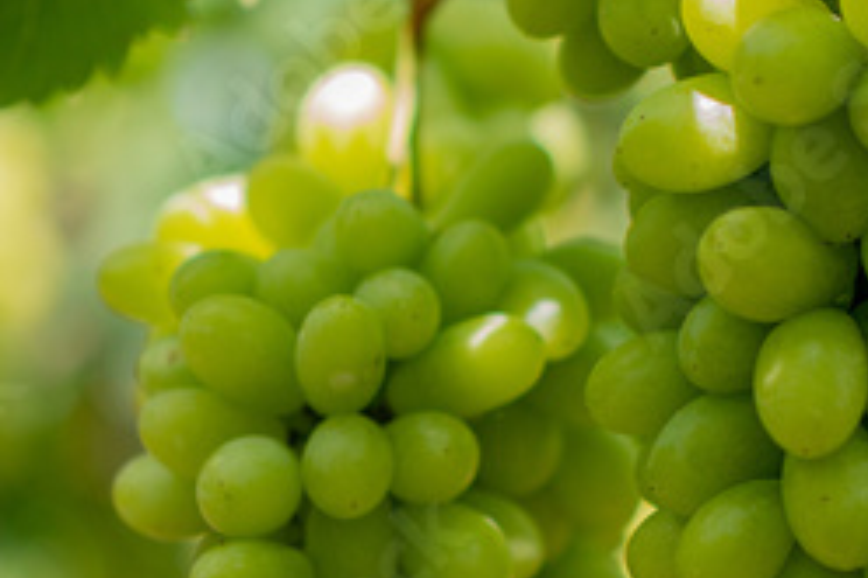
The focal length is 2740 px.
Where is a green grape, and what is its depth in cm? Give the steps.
Location: (771, 264)
Edges: (701, 250), (852, 281)
Size in pixels = sqrt((852 - 701)**2 + (281 - 250)**2) = 154 px
Real size ~ 2.2 cm
Distance = focal length * real size / size in pixels = 2740 * 2.2 / 154 = 39.1 cm
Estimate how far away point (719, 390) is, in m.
0.411
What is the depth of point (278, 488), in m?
0.439
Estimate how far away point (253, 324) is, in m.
0.447
